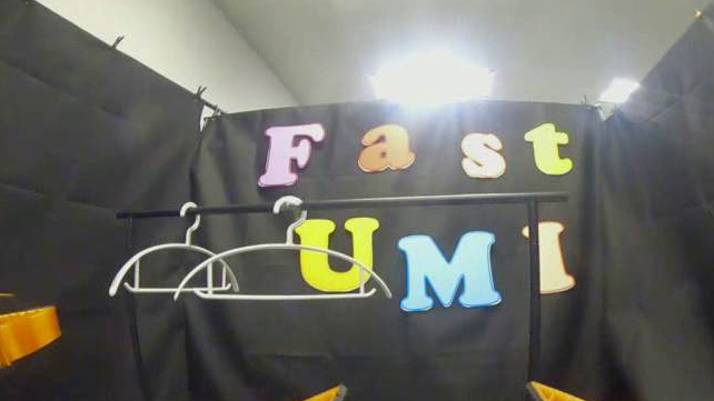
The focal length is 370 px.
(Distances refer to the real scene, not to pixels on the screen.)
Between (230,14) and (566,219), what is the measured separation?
2.819 m

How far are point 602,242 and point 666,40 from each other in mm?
2535

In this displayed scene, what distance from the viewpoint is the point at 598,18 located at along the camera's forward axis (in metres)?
1.926

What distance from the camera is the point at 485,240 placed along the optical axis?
1224 millimetres

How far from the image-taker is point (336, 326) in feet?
3.937

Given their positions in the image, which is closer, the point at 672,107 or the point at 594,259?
the point at 672,107

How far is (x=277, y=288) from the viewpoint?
1.288 meters

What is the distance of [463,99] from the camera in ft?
4.977

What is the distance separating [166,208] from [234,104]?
64.59 inches

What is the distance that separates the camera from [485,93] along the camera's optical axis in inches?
127.16

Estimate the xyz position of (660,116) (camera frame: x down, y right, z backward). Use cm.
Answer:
(-34.2, 93.6, -80.1)

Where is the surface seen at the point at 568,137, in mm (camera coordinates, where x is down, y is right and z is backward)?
(-333, 894, -1319)

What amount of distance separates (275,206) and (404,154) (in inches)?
35.50

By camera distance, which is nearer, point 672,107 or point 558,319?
point 672,107

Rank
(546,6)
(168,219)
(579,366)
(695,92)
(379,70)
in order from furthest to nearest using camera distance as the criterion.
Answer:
(379,70), (546,6), (168,219), (579,366), (695,92)

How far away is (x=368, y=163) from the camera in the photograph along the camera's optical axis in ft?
4.712

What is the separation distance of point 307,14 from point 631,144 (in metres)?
2.406

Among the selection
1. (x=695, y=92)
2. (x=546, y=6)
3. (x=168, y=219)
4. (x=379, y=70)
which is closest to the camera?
(x=695, y=92)

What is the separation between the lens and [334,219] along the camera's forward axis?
1359 mm

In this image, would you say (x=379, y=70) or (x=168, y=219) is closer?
(x=168, y=219)

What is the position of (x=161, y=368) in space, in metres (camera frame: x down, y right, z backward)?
(0.695, -0.815, -1.095)

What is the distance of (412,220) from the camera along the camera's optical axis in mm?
1310

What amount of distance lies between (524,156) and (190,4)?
8.087ft
